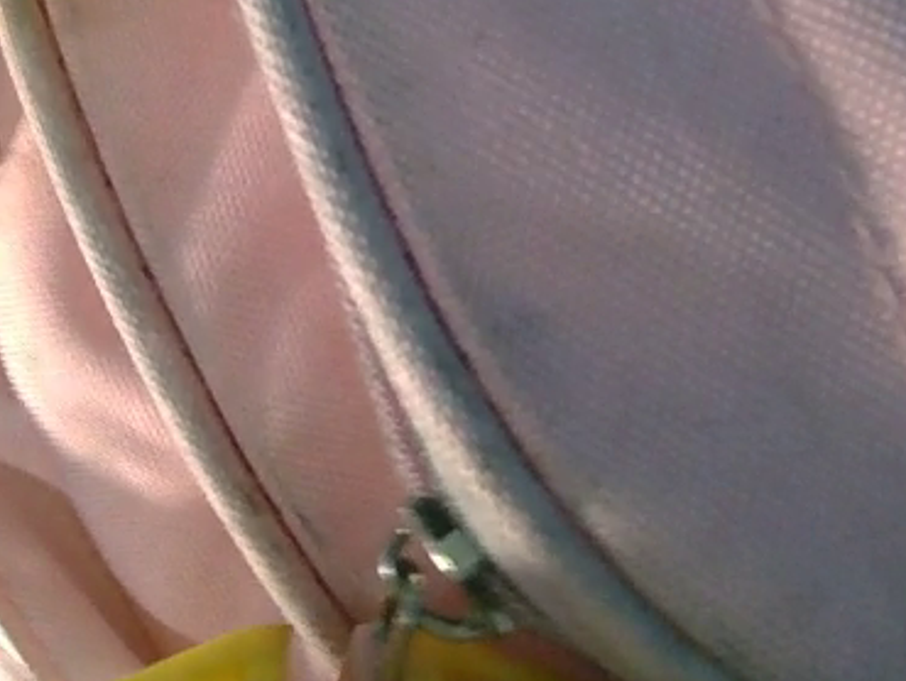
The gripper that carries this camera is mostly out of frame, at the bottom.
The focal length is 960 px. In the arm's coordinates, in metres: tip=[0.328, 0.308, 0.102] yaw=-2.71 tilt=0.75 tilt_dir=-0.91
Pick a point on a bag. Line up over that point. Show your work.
Bag: at (579, 145)
Where the gripper would land: (338, 676)
Gap right in the image ~ 0.024 m
Gap up in the image ~ 0.038 m
Image right, in the arm's axes = (cos(yaw), sin(yaw)) = (cos(-2.71), sin(-2.71)) = (-0.908, -0.418)
Image up, in the arm's axes = (-sin(yaw), cos(yaw)) = (0.418, -0.908)
Move = gap right * image right + gap up * image up = 0.024 * (-0.908, -0.418) + 0.038 * (0.418, -0.908) = (-0.006, -0.045) m
Goal = tip + move = (0.328, 0.308) + (-0.006, -0.045) = (0.322, 0.263) m
Distance to move = sqrt((-0.006)**2 + (-0.045)**2) = 0.045 m
Lined up before the move (within 0.02 m)? 0.045 >= 0.02, so no
